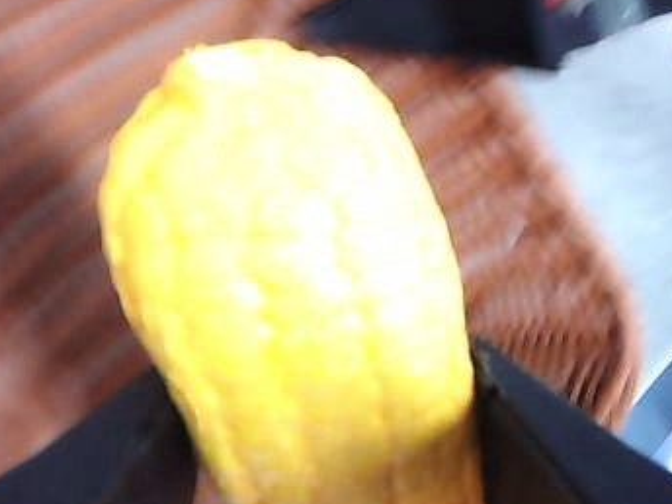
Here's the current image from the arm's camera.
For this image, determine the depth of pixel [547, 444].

~11.2cm.

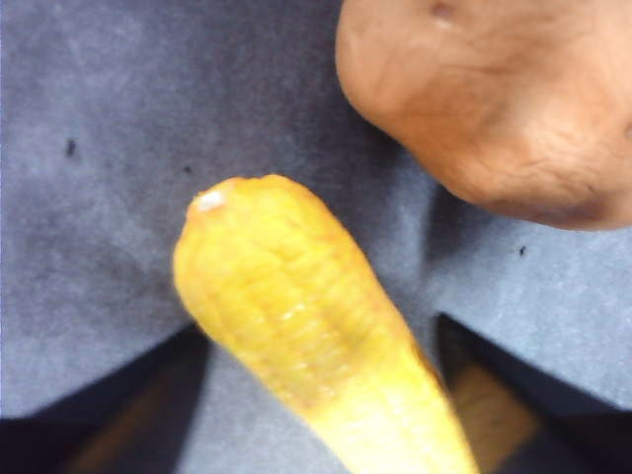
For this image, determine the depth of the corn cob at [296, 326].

~9.9cm.

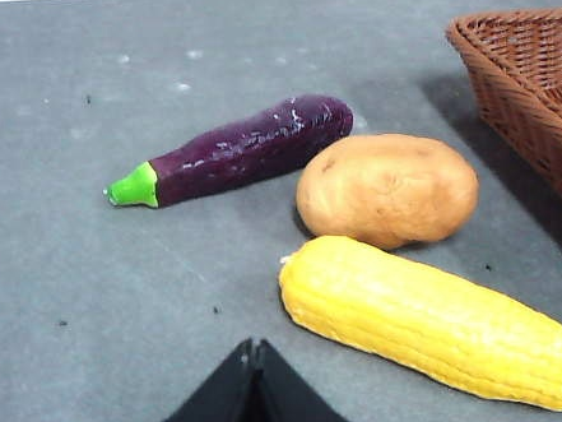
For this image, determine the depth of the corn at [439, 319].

~23.1cm.

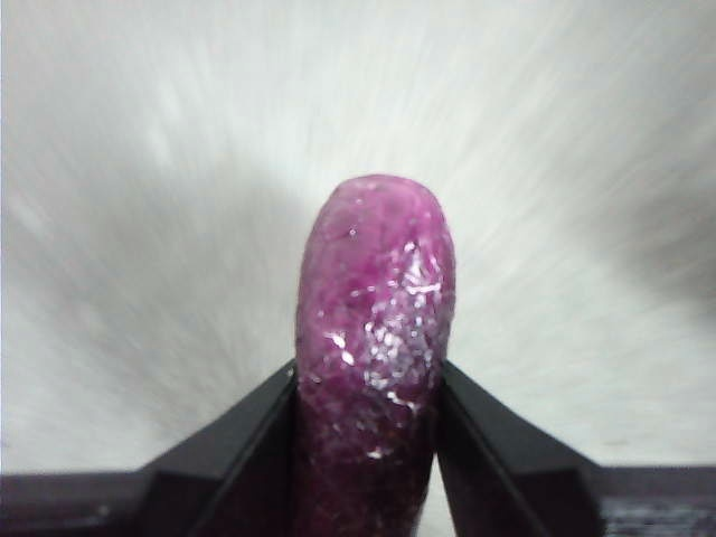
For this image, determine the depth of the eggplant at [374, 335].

~9.5cm.

